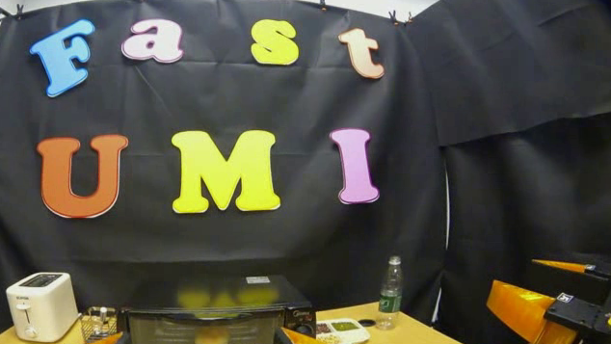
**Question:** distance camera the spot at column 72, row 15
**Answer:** 83.6 centimeters from the camera.

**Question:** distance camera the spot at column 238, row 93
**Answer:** 104.0 centimeters from the camera.

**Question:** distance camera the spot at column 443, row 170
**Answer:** 118.4 centimeters from the camera.

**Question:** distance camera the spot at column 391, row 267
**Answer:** 72.0 centimeters from the camera.

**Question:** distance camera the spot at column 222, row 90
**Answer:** 101.9 centimeters from the camera.

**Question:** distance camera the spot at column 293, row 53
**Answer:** 116.1 centimeters from the camera.

